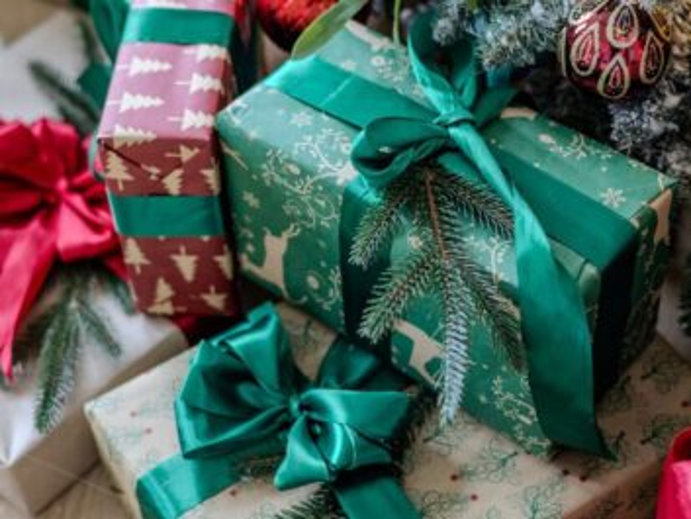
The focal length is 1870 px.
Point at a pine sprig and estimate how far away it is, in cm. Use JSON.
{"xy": [439, 269], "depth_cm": 107.8}
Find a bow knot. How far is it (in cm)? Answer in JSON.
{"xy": [288, 404], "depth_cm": 114.2}
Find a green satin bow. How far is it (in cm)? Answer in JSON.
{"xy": [531, 237], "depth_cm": 105.0}
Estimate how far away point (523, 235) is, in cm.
105.3
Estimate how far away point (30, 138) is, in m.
1.255
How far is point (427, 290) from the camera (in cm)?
109.2
